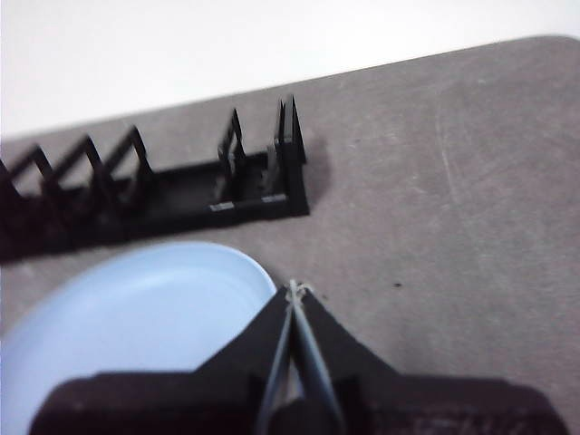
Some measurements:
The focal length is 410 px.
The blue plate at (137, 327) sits 30.5 centimeters from the camera.
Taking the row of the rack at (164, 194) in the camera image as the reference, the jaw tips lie below it.
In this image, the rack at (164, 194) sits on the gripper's left.
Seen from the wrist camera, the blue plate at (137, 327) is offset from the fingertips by 11.8 centimeters to the left.
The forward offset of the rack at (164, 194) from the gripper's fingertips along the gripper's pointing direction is 31.7 centimeters.
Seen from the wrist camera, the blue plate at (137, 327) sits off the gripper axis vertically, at 11.5 centimeters down.
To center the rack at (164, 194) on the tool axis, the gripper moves 14.6 centimeters to the left and 6.9 centimeters down.
